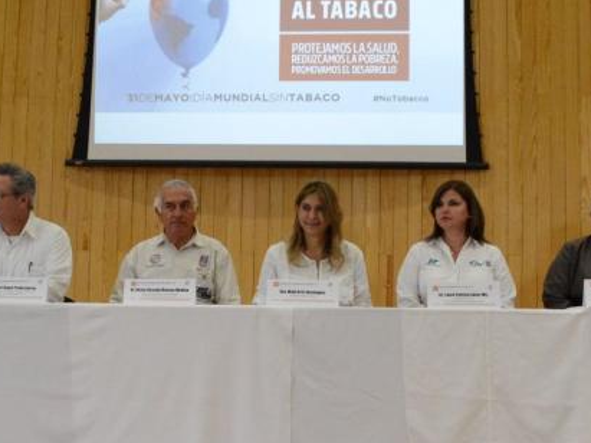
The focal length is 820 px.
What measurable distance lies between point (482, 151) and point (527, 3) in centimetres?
83

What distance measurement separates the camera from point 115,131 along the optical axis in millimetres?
4375

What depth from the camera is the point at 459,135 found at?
14.0 feet

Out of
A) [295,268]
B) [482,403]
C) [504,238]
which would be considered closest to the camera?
[482,403]

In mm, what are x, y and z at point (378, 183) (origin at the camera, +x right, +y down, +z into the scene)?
(440, -199, 4320)

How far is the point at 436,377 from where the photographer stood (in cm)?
237

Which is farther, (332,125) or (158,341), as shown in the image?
(332,125)

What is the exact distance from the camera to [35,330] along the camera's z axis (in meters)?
2.46

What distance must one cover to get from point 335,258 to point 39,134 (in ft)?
6.82

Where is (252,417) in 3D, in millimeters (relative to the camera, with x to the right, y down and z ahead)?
(-126, 576, 2388)

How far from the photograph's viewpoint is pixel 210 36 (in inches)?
174

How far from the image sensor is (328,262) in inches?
126

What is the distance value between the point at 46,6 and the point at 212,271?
2076 millimetres

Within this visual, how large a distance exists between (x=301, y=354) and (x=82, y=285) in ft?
7.55

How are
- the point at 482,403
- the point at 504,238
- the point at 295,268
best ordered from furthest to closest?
the point at 504,238 → the point at 295,268 → the point at 482,403

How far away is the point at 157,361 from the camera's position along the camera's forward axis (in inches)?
95.6

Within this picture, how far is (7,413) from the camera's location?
2.44m

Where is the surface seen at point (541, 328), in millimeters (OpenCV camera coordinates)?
(720, 314, 2382)

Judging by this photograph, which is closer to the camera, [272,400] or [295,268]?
[272,400]

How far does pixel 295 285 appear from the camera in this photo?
2.51 meters

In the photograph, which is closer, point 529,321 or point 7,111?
point 529,321

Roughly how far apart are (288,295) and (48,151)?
2409mm

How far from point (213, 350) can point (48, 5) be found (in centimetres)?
283
